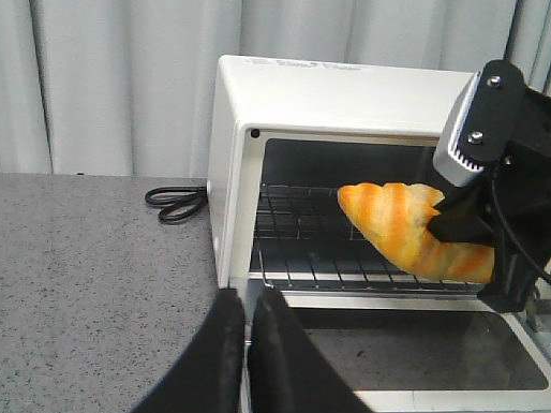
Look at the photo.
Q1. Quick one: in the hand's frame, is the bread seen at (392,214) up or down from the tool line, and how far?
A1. 9.7 centimetres down.

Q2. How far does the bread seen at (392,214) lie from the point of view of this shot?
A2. 40.4 centimetres.

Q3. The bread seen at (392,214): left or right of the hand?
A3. Right.

